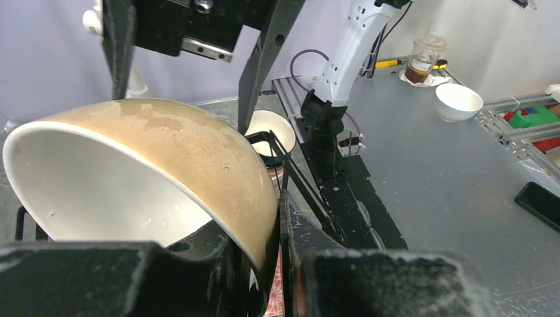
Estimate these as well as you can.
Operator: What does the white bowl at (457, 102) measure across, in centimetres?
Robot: 11.2 centimetres
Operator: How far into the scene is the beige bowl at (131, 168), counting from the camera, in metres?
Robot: 0.158 metres
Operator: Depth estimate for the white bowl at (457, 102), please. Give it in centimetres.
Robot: 75.1 centimetres
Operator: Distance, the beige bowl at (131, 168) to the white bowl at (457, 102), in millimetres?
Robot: 829 millimetres
